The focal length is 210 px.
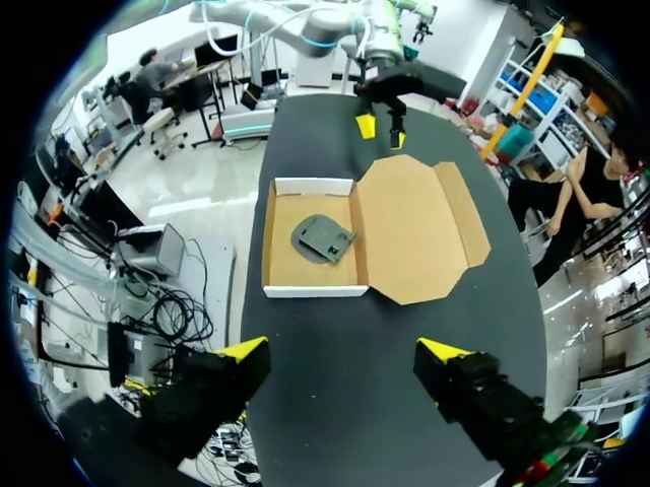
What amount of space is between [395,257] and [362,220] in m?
0.08

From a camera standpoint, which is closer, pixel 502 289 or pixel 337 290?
pixel 337 290

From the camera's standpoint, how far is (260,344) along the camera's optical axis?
0.330 ft

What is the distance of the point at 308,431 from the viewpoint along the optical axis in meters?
0.23

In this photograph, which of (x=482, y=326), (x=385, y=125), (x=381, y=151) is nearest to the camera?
(x=482, y=326)

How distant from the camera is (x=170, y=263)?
81.4 cm

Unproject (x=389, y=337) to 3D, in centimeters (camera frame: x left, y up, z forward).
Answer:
(-7.6, -11.7, 30.4)

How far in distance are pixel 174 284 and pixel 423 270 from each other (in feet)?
3.78

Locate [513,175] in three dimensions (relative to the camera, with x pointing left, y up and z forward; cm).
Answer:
(-213.2, 105.0, 180.4)

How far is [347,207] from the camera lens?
0.39 metres

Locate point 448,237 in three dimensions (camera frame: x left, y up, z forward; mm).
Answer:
(-163, 34, 290)

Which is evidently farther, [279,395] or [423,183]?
[423,183]

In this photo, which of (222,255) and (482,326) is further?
(222,255)

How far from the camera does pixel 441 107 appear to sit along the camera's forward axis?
2444 mm

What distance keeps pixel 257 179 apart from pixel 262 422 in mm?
1455

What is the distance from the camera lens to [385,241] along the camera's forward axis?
315 mm

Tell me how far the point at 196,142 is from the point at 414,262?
2114 mm

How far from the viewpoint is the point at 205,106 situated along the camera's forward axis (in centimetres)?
111.0

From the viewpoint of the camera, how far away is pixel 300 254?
335 millimetres

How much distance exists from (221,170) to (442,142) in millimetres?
1493

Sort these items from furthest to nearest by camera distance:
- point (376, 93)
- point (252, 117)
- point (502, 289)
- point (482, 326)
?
point (252, 117) > point (502, 289) > point (482, 326) > point (376, 93)

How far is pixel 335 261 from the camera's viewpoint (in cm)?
32.6

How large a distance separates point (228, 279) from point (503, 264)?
1.09 meters
